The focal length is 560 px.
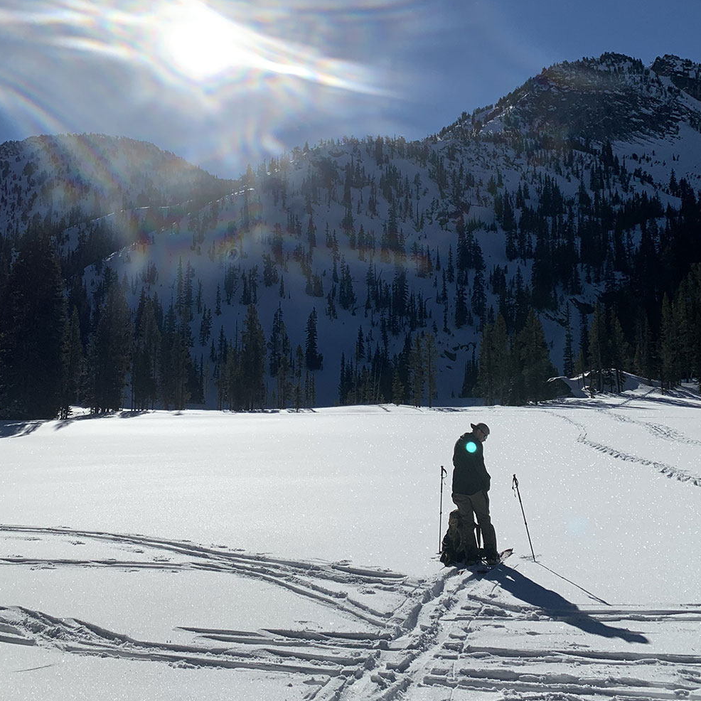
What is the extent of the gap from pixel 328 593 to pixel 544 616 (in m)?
2.45

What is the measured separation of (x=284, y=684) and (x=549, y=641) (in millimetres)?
2602

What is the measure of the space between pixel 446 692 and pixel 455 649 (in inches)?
33.0

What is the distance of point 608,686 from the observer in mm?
4625

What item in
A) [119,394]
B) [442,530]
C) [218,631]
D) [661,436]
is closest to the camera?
[218,631]

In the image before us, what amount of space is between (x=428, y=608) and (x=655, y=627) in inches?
89.4

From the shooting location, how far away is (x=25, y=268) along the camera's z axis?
3846 centimetres

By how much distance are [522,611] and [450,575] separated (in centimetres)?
140

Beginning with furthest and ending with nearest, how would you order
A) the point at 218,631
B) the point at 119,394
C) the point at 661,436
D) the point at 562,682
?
the point at 119,394 > the point at 661,436 > the point at 218,631 > the point at 562,682

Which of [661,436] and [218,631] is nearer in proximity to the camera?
[218,631]

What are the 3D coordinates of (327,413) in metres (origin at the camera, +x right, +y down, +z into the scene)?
(-2.39, 6.42, 57.56)

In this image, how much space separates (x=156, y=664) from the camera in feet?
16.4

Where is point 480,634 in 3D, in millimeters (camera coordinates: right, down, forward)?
(1304, 2845, 5728)

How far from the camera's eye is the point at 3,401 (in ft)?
120

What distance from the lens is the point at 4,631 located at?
18.7 ft

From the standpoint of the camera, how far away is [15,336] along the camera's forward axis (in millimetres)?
36840

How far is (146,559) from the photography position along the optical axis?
317 inches

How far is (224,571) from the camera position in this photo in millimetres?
7545

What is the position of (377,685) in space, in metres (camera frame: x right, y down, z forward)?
(0.22, 2.71, 4.63)

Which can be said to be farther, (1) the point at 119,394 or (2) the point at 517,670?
(1) the point at 119,394

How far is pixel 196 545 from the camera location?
8.75 meters

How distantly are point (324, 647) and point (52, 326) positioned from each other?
1536 inches
